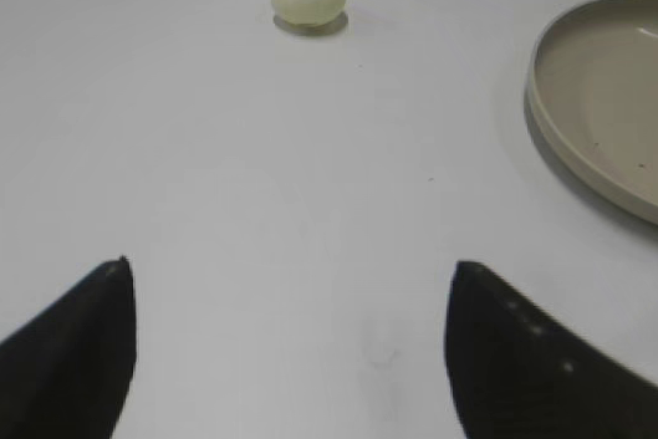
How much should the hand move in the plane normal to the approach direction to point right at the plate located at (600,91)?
Right: 215 mm, down: 41 mm.

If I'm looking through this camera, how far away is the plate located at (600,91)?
417 mm.

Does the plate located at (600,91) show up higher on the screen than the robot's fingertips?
Yes.

